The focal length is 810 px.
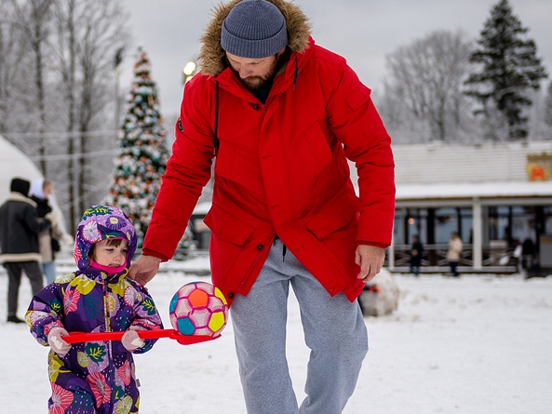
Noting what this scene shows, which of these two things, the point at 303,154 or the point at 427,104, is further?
the point at 427,104

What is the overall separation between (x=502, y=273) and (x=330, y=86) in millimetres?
26698

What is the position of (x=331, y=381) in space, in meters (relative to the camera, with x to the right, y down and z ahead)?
(0.21, 0.67, 3.07)

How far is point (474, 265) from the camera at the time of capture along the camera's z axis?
28946mm

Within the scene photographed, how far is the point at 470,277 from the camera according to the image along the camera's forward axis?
26.0m

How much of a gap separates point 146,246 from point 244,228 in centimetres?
38

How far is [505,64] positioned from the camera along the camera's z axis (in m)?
54.8

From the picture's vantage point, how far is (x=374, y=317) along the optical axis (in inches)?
443

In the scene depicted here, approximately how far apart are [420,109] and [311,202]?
50370 mm

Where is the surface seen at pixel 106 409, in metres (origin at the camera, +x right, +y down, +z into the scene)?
(-0.62, 0.75, 2.90)

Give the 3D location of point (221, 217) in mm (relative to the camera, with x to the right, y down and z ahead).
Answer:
(-213, 40, 3116)

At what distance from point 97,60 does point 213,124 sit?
38154 mm

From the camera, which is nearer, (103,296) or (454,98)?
(103,296)

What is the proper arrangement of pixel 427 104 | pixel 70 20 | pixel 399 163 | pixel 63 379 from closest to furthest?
pixel 63 379 → pixel 399 163 → pixel 70 20 → pixel 427 104

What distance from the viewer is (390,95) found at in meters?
52.8

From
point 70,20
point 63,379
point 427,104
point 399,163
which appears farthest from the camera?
point 427,104

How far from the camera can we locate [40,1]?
38.8 m

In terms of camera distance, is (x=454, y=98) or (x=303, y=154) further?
(x=454, y=98)

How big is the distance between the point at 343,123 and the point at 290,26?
40 centimetres

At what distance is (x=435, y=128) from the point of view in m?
51.8

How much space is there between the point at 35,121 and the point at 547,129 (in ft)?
114

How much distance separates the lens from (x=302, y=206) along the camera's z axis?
302cm

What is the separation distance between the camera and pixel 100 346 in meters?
2.92
